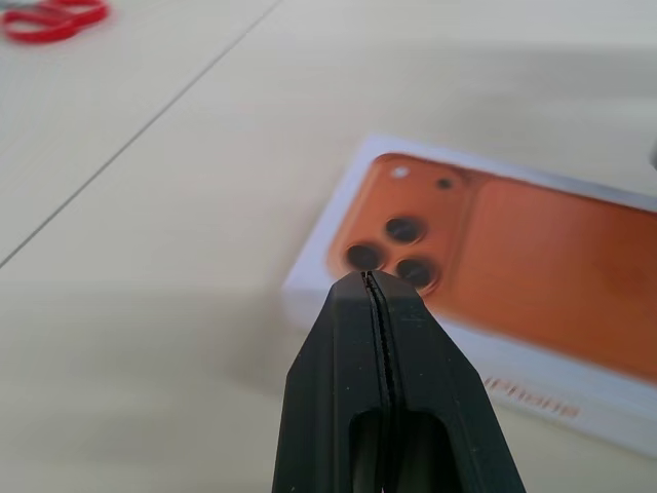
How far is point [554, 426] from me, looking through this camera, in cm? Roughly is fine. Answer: 13
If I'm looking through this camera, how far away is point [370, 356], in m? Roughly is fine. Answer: 0.06
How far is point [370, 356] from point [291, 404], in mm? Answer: 14
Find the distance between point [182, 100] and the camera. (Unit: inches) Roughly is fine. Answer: 11
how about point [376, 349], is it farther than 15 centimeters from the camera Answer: no
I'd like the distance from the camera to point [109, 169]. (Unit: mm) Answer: 234
